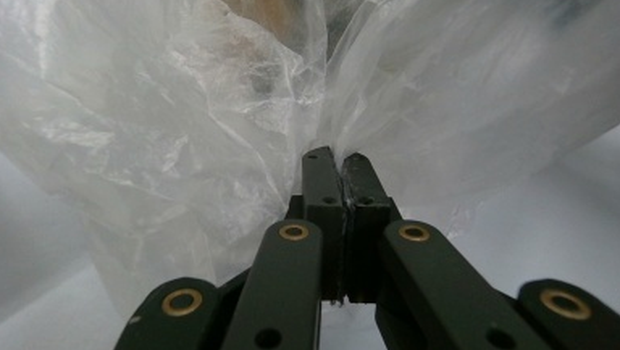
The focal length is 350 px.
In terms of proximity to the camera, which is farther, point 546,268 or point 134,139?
point 546,268

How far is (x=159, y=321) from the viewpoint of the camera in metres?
0.052

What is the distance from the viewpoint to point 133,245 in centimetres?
9.5

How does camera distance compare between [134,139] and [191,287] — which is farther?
[134,139]

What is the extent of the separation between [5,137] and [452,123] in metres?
0.143

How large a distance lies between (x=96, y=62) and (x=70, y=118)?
0.032 meters

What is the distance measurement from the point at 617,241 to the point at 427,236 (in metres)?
0.171

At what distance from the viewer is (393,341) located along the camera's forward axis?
0.072 m

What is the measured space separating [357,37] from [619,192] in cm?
19.2

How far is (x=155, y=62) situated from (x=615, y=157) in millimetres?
270

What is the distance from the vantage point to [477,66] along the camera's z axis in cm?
11.9

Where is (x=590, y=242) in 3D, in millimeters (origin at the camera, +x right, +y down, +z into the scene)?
(136, 33, 175)

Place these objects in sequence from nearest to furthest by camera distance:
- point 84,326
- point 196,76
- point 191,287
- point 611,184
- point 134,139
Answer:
point 191,287, point 84,326, point 134,139, point 196,76, point 611,184

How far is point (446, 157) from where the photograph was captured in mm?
132

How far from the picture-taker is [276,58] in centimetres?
13.9

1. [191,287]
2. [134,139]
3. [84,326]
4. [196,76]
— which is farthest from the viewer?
[196,76]

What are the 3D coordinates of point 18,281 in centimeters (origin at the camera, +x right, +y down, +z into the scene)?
(-8.1, 2.9, 9.3)

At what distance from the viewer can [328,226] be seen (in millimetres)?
79

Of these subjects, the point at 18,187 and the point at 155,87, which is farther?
the point at 155,87

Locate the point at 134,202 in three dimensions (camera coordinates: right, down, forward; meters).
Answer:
(-0.051, 0.008, 0.100)

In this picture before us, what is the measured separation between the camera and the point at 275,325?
50 millimetres

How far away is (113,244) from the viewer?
93mm

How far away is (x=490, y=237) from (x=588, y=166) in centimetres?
10.7
